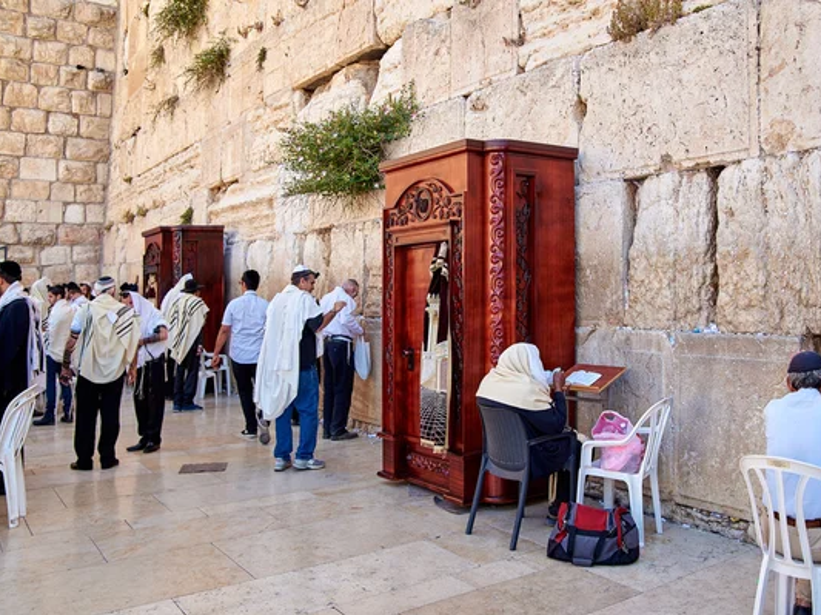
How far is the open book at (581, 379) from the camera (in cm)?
455.1
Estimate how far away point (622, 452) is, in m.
4.14
